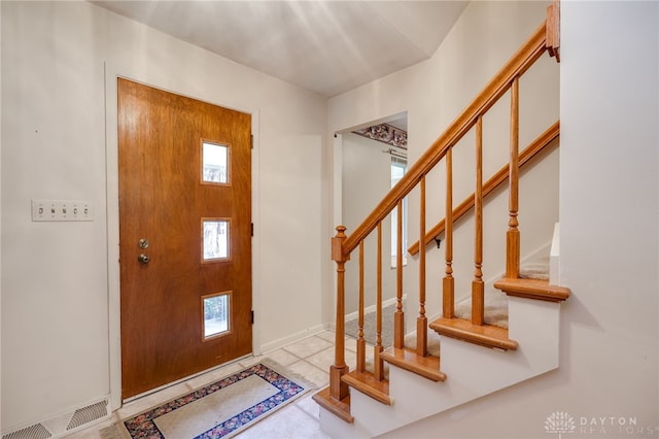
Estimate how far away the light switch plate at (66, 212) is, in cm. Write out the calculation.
Edges: (31, 211), (92, 211)
True size ≈ 33.9 cm
Size in pixels = 92 − 31 = 61 px
Focal length ≈ 290 px
Depth = focal length × true size / size in pixels = 290 × 33.9 / 61 = 161.2 cm
